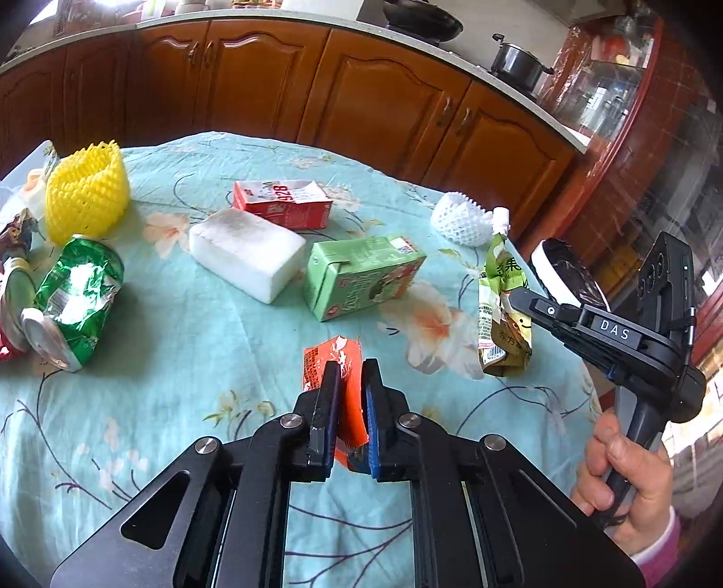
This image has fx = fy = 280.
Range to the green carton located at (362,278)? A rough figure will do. about 18 cm
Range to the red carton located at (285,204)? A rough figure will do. about 23 cm
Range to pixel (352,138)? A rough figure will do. about 81 cm
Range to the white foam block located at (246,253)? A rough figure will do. about 17 cm
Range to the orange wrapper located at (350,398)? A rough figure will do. about 10 cm
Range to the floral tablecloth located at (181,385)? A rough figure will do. about 13 cm
